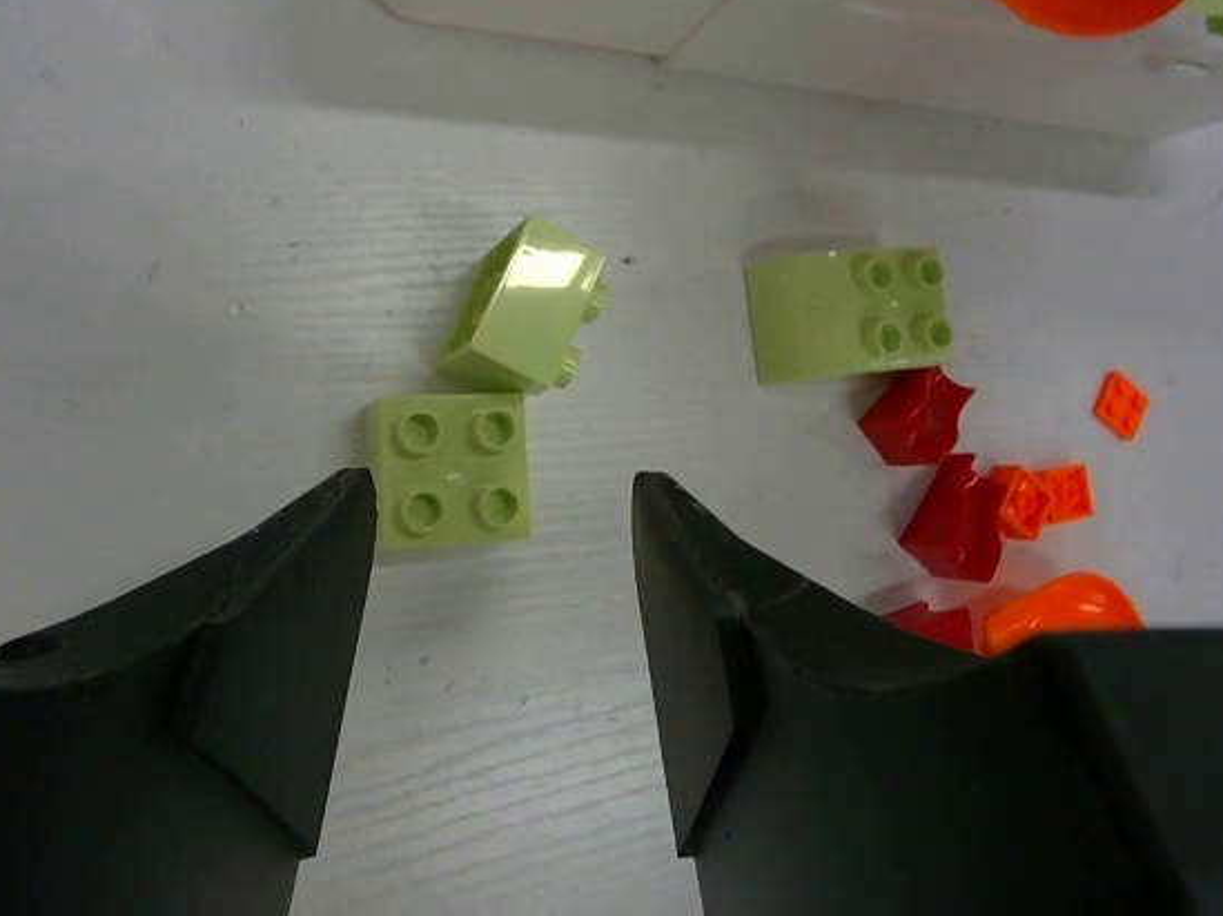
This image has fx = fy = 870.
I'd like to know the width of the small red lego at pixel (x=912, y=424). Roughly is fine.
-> 2 centimetres.
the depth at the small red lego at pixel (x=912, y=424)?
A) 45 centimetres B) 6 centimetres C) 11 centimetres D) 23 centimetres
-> D) 23 centimetres
